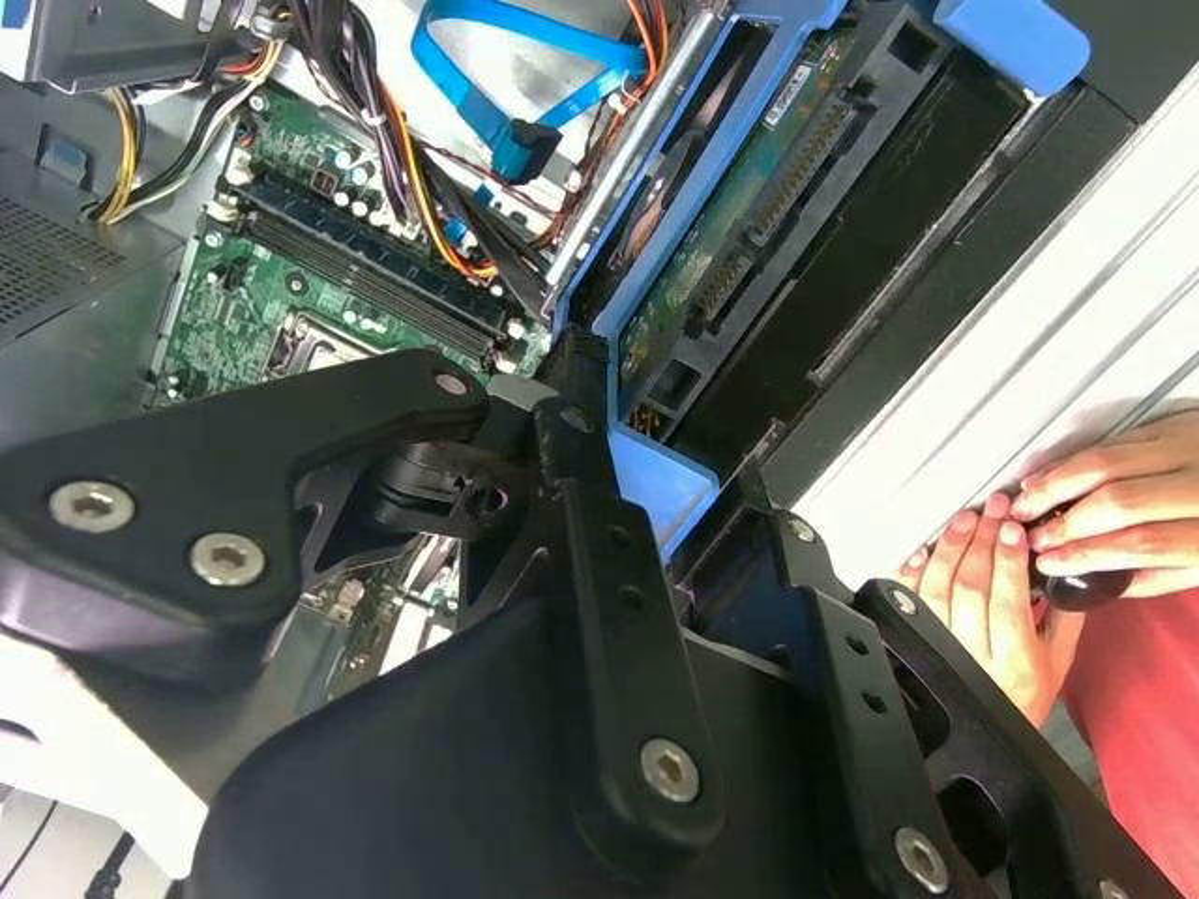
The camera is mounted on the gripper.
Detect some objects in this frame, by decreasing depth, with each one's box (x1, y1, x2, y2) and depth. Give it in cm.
green motherboard: [146, 88, 551, 710], 36.5 cm
multicolored wire bundle: [90, 0, 671, 285], 25.5 cm
blue flat cable: [410, 0, 648, 182], 16.8 cm

